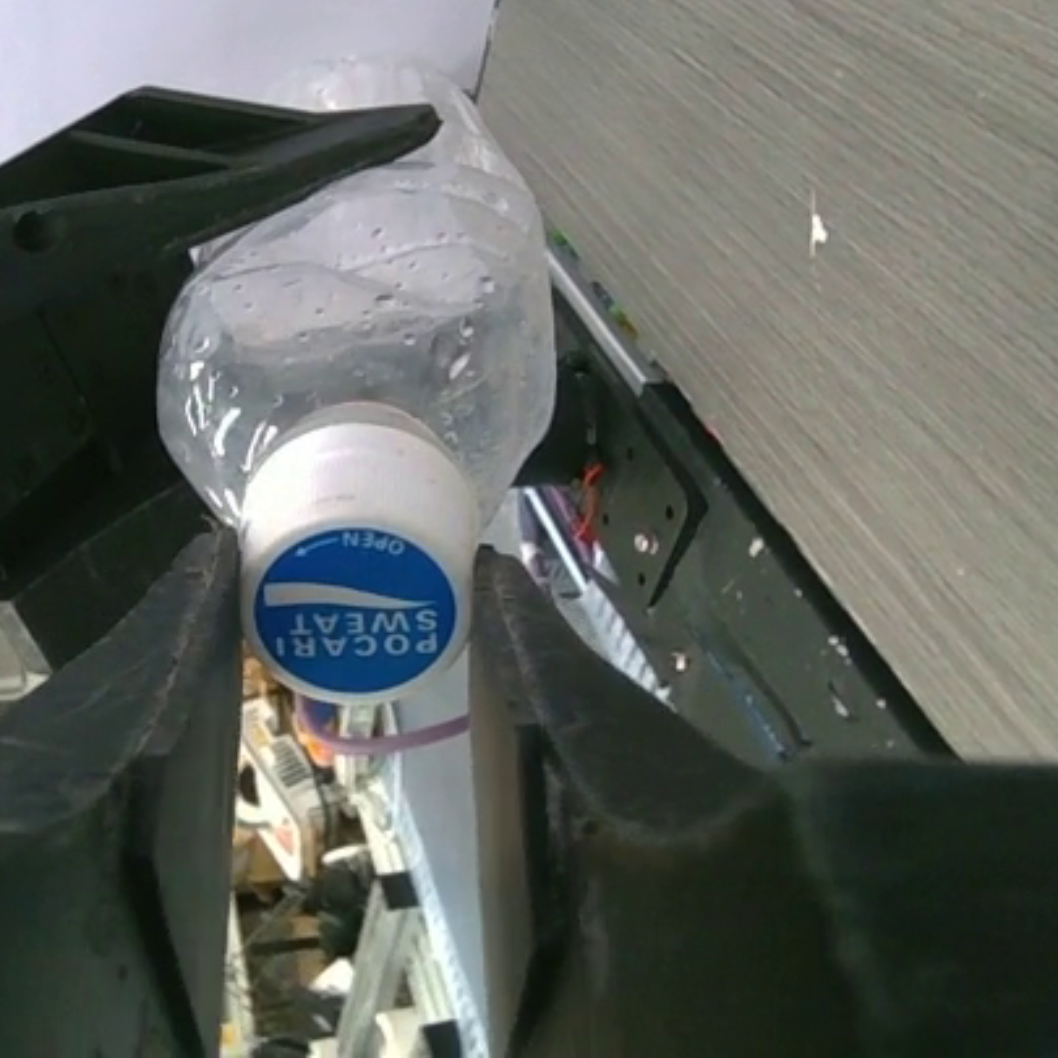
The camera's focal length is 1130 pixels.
Query: Suppose a toy car drives from the cap near (x=359, y=508) straight to the photo's left side. Does it have to cross the middle of the photo?
Result: no
Query: Sweeping your gaze down the frame from its upper edge, which would you notice first, the wider bottle near (x=359, y=338) or the cap near (x=359, y=508)?
Result: the wider bottle
Query: If the image is split into two equal columns numbered 0 and 1 from the right, which holds the cap near (x=359, y=508), column 1 or column 0?
Result: column 1
Query: To set a sponge in the same half of the image as the wider bottle near (x=359, y=338), should the robot put it in the right or left half?
Result: left
